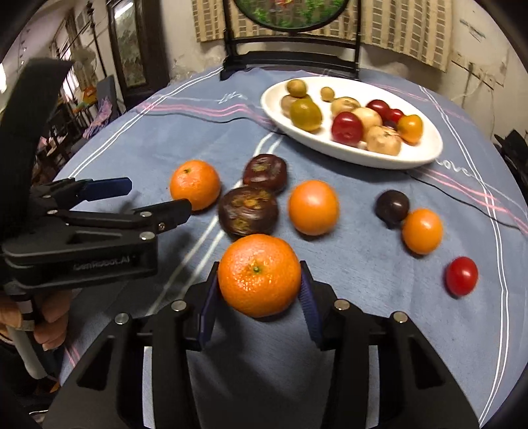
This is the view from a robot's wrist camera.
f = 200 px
Imagine walking toward the camera from a point far beyond both objects along its line of sight. Which would you reach first, the red tomato near (347, 127) or the orange near (259, 270)? Answer: The red tomato
Knock the red tomato near (347, 127) into the orange near (259, 270): which way does the orange near (259, 270) go on camera, left or right? Answer: Left
From the camera's view, to catch the orange near (259, 270) before it topples sideways into the red tomato near (347, 127), put the support on its right or left side? Answer: Right
